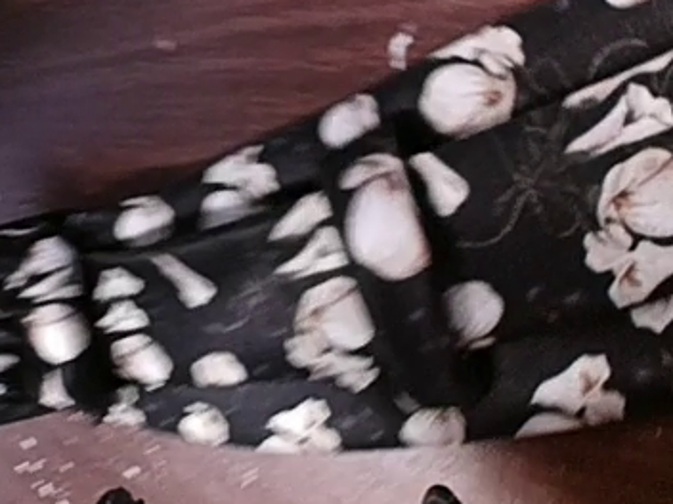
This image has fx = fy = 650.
Question: Does the point at (171,88) fall at a range of less than 30cm from the camera? (Y/N)
Answer: Y.

Question: What's the distance from my viewpoint to the point at (18,399)?
Answer: 14.4cm.

Question: How much distance separates the camera from the point at (616,29)?
Answer: 8.6cm.

Question: How far into the scene is the point at (626,264), counting from the camera?
Answer: 8.7cm.

Question: Estimate depth: the point at (477,283).
Answer: 9.8cm.

Question: How far does the camera sit from the point at (434,361)?
Answer: 10.3cm.

Question: Distance of the point at (660,377) from the lens?
Answer: 9.1cm.

